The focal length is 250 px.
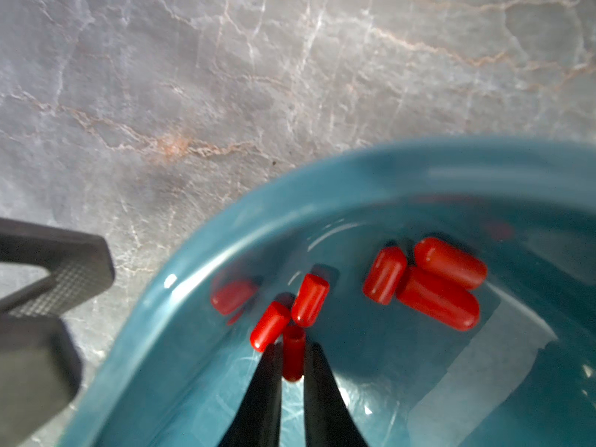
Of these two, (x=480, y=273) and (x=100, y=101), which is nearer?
(x=480, y=273)

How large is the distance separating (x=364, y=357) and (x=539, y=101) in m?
0.10

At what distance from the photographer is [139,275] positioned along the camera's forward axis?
111 mm

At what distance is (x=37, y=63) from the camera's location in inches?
4.19

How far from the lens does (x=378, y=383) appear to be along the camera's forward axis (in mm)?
97

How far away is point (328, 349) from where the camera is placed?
0.320ft

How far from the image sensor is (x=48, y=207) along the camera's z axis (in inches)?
4.52

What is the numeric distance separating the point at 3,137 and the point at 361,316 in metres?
0.18

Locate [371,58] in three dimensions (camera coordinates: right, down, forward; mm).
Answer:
(24, -52, 84)

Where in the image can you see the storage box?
(202, 255)

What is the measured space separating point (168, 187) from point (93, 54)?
6.2 centimetres

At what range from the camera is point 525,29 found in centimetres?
7.7

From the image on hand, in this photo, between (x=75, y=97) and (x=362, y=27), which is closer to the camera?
(x=362, y=27)

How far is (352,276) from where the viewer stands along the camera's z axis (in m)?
0.09

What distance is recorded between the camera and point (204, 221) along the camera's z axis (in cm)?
10.2

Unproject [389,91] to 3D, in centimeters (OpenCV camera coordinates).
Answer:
(3.0, -4.1, 8.5)

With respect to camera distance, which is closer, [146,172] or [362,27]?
[362,27]

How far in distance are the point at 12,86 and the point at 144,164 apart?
0.08 meters
